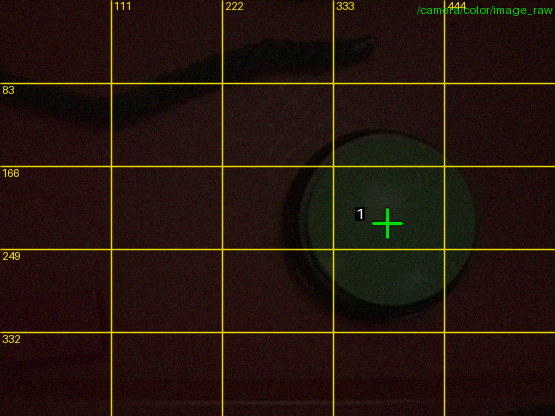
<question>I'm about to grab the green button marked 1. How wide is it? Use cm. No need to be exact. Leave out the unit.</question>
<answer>7</answer>
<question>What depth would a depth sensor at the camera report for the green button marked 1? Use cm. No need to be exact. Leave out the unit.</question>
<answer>26</answer>
